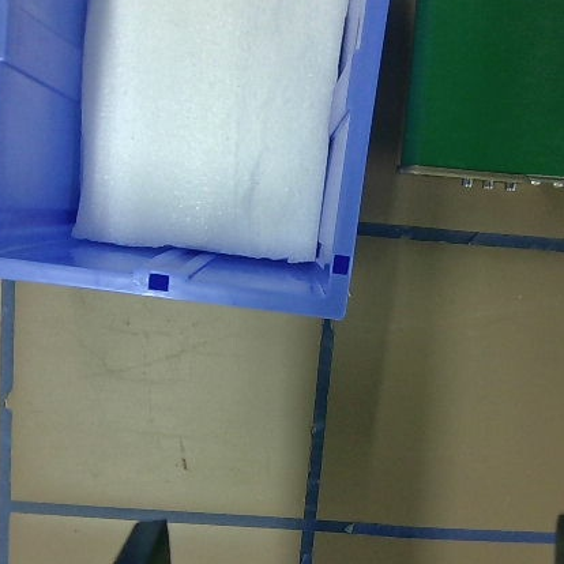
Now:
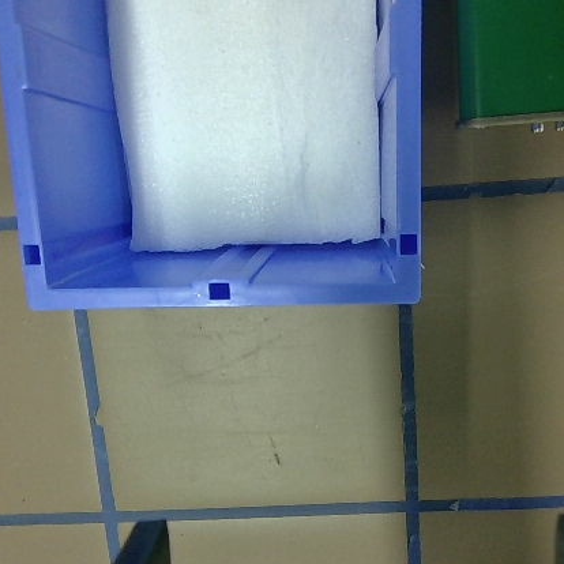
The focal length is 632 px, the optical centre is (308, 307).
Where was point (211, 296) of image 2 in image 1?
[150, 285]
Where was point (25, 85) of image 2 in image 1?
[2, 57]
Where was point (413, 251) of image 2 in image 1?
[344, 272]
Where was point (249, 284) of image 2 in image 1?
[188, 280]
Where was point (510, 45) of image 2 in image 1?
[452, 106]
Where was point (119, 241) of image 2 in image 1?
[62, 226]
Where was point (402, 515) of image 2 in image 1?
[298, 533]
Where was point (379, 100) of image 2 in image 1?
[331, 134]
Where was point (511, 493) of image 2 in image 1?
[403, 521]
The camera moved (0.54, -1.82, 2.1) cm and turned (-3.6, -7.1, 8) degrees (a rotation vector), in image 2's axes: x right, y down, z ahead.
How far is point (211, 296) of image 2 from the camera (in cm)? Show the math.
Same point in image 1: (150, 285)
Lens distortion: small
Corrected for the turn = (150, 285) rotated by (3.6, 7.1, -8) degrees = (226, 263)
Parallax in y = 263 - 296 = -33 px
Pixels from centre = 263 - 307 = -44 px
Depth = (focal length * move down - pixels from centre * move ahead) / parallax = (632 * (-1.82) - (-44) * 2.1) / (-33) = (-1150.24 - (-92.4)) / (-33) = -1057.84 / (-33) = 32.1 cm
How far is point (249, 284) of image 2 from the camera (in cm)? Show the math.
Same point in image 1: (188, 280)
Lens distortion: small
Corrected for the turn = (188, 280) rotated by (3.6, 7.1, -8) degrees = (262, 252)
Parallax in y = 252 - 284 = -32 px
Pixels from centre = 252 - 307 = -55 px
Depth = (focal length * move down - pixels from centre * move ahead) / parallax = (632 * (-1.82) - (-55) * 2.1) / (-32) = (-1150.24 - (-115.5)) / (-32) = -1034.74 / (-32) = 32.3 cm
